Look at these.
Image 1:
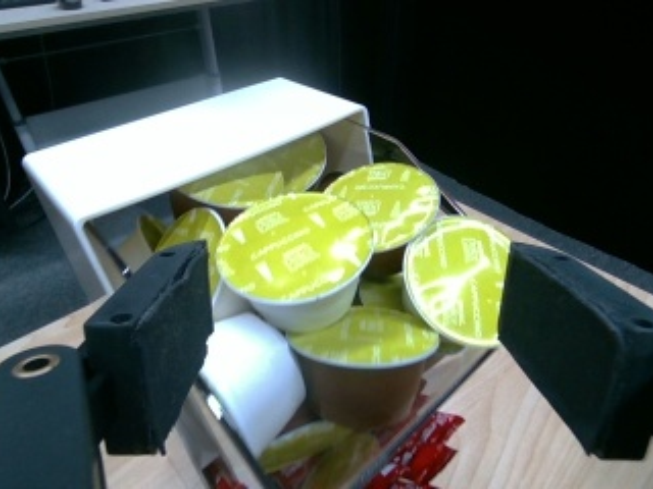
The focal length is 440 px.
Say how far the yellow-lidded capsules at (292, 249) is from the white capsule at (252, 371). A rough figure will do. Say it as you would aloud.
Four centimetres
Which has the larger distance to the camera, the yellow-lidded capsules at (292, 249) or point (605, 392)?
The yellow-lidded capsules at (292, 249)
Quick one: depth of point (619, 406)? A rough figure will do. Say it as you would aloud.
Seven centimetres
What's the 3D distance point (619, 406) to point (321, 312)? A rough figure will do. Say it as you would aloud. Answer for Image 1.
Nine centimetres
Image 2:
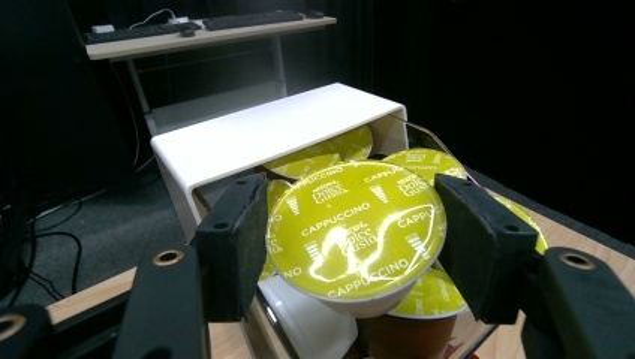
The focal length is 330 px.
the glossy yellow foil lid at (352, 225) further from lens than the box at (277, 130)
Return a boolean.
False
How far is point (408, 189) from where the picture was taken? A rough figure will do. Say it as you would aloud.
Nine centimetres
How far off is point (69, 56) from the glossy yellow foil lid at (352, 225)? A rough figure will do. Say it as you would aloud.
One hundred forty-one centimetres
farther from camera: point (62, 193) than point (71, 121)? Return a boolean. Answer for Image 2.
True
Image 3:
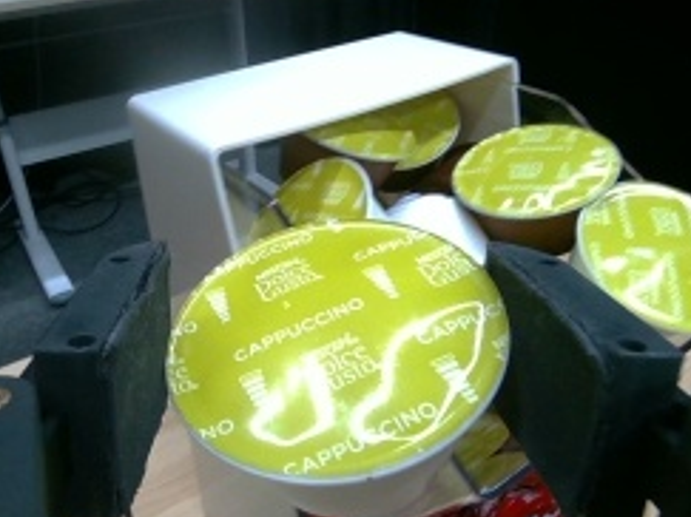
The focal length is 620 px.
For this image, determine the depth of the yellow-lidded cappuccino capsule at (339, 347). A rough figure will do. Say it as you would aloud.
Nine centimetres
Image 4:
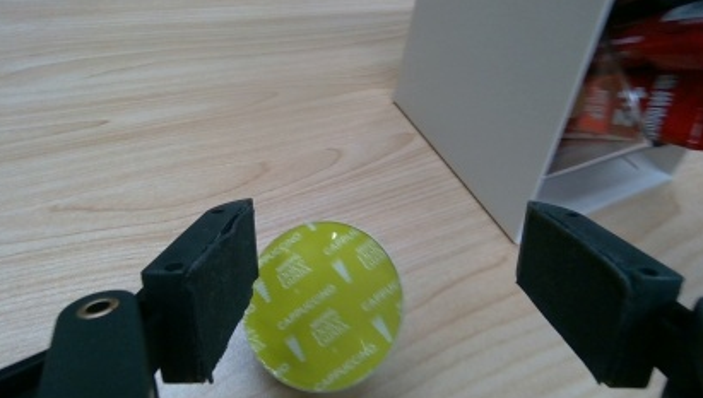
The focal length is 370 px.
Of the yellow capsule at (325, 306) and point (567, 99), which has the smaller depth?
The yellow capsule at (325, 306)
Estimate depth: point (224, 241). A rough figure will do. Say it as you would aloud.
Eight centimetres
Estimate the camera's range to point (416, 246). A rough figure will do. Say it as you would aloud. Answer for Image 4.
Eighteen centimetres
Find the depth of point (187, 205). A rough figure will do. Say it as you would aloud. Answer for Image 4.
Seventeen centimetres
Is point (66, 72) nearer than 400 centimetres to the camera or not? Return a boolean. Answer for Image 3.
True
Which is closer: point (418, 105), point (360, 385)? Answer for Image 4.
Point (360, 385)
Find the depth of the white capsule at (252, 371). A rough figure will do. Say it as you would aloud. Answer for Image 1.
Fourteen centimetres
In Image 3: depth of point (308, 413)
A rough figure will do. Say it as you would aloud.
Eight centimetres
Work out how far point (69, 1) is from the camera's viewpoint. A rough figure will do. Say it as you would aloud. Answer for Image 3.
One hundred seventeen centimetres
